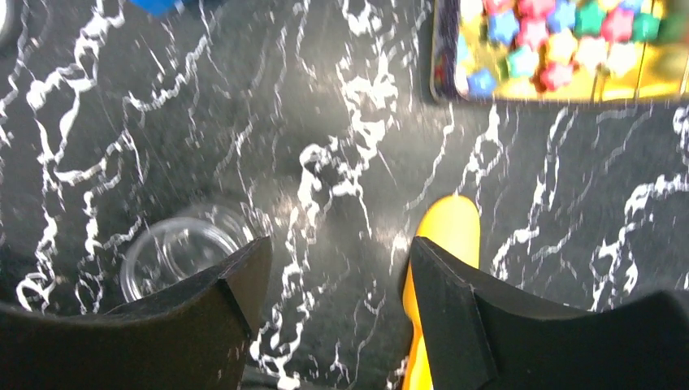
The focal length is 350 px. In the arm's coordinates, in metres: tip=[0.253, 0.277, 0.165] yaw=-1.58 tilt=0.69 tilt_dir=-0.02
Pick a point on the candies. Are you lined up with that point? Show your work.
Candies: at (561, 41)
Going straight down, the gripper lands at: (338, 189)
Error right in the picture ≈ 0.167 m
Error up in the picture ≈ 0.115 m
Picture right, in the arm's axes = (cos(yaw), sin(yaw)) = (cos(-1.58), sin(-1.58)) = (-0.009, -1.000)
Picture up, in the arm's axes = (-sin(yaw), cos(yaw)) = (1.000, -0.009)
Move = error right × picture right + error up × picture up = 0.167 × (-0.009, -1.000) + 0.115 × (1.000, -0.009) = (0.113, -0.168) m
Target = tip + move = (0.253, 0.277) + (0.113, -0.168) = (0.366, 0.109) m
Length of the move = √(0.113² + (-0.168)²) = 0.202 m
Lined up (within 0.02 m)? 0.202 ≥ 0.02, so no
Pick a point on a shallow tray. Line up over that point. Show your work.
Shallow tray: at (439, 56)
Going straight down, the gripper lands at: (338, 189)
Error right in the picture ≈ 0.074 m
Error up in the picture ≈ 0.102 m
Picture right, in the arm's axes = (cos(yaw), sin(yaw)) = (cos(-1.58), sin(-1.58)) = (-0.009, -1.000)
Picture up, in the arm's axes = (-sin(yaw), cos(yaw)) = (1.000, -0.009)
Move = error right × picture right + error up × picture up = 0.074 × (-0.009, -1.000) + 0.102 × (1.000, -0.009) = (0.101, -0.075) m
Target = tip + move = (0.253, 0.277) + (0.101, -0.075) = (0.354, 0.202) m
Length of the move = √(0.101² + (-0.075)²) = 0.126 m
Lined up before moving (within 0.02 m)? 0.126 ≥ 0.02, so no
